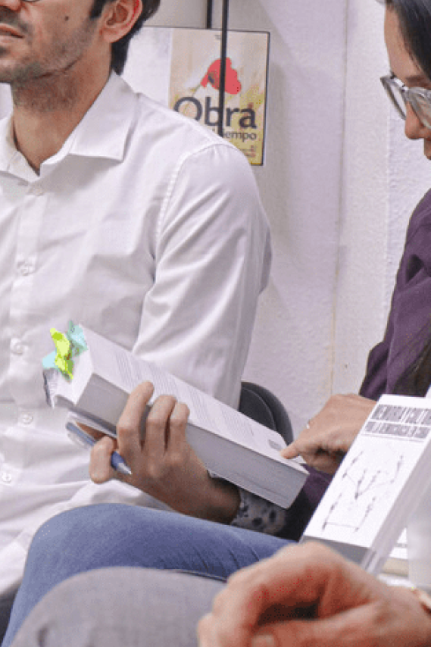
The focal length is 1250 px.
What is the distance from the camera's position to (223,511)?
1585mm

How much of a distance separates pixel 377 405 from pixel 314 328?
1744mm

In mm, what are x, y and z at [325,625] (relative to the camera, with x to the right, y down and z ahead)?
(67, 183, 762)

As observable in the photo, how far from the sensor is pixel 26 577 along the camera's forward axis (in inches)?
47.7

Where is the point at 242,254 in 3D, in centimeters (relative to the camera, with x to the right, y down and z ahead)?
(4, -10, 184)

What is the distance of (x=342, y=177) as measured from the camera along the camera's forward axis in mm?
2815

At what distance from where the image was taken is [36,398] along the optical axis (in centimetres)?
184

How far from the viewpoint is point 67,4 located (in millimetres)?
1983

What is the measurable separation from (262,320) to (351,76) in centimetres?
58

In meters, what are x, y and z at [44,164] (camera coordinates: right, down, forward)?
(-0.26, -0.24, 1.91)

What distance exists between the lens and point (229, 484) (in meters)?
1.59

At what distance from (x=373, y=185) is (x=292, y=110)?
37 cm

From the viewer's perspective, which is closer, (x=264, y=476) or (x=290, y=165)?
(x=264, y=476)

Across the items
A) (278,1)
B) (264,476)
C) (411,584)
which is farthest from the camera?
(278,1)

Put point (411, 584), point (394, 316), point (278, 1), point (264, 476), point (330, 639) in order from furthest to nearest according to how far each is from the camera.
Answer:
1. point (278, 1)
2. point (394, 316)
3. point (264, 476)
4. point (411, 584)
5. point (330, 639)

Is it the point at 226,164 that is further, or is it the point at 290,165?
the point at 290,165

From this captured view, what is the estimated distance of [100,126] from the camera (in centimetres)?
193

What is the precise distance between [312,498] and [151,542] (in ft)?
1.45

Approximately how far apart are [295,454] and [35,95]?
32.7 inches

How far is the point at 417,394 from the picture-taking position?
4.89 ft

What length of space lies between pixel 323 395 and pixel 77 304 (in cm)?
112

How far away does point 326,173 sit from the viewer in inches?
111

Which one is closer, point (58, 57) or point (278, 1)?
point (58, 57)
